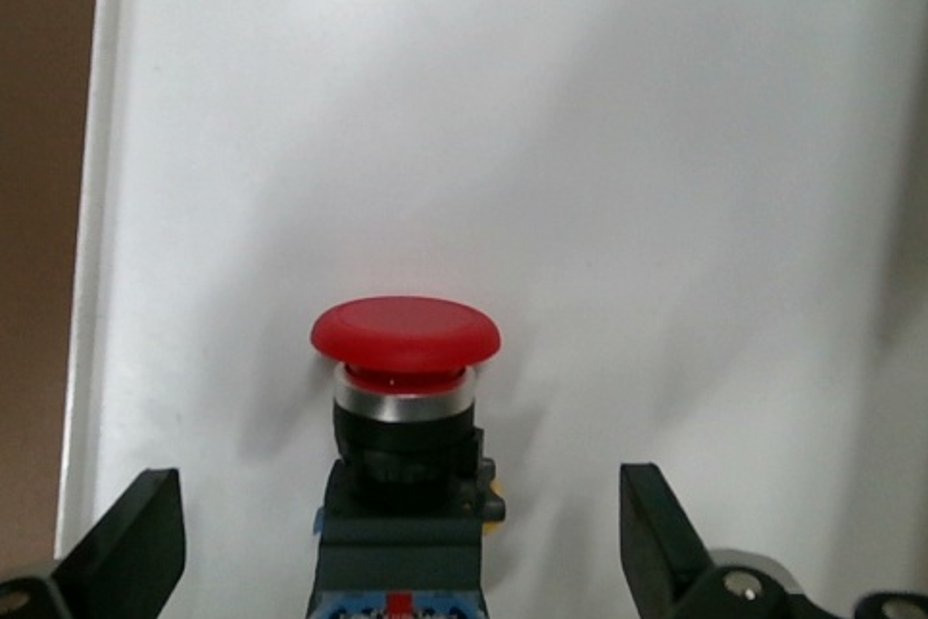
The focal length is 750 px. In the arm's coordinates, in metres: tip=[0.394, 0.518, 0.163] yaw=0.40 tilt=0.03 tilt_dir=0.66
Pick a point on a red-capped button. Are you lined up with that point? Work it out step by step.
Red-capped button: at (414, 341)
Where the gripper would land: (401, 479)
Offset right in the image: about 0.004 m
Offset up in the image: about 0.035 m
Image right, in the arm's axes = (cos(yaw), sin(yaw)) = (cos(0.40), sin(0.40)) = (0.921, 0.389)
Image up, in the arm's axes = (-sin(yaw), cos(yaw)) = (-0.389, 0.921)
Move = offset right * image right + offset up * image up = 0.004 * (0.921, 0.389) + 0.035 * (-0.389, 0.921) = (-0.010, 0.034) m
Goal = tip + move = (0.394, 0.518) + (-0.010, 0.034) = (0.384, 0.552) m
Distance to move = sqrt((-0.010)^2 + 0.034^2) = 0.035 m
Lined up (within 0.02 m)? 0.035 >= 0.02, so no
